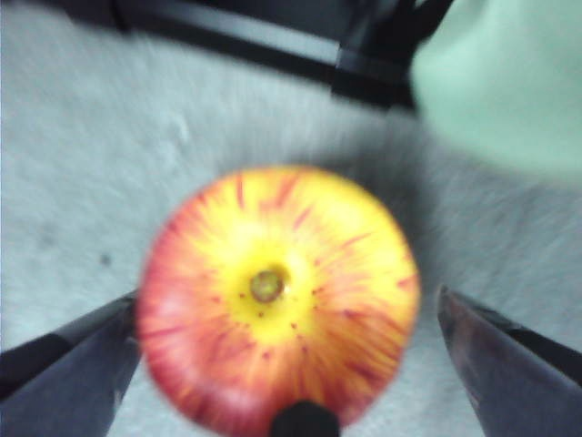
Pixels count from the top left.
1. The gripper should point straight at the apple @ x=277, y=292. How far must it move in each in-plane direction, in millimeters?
5 millimetres to the left; 23 millimetres up.
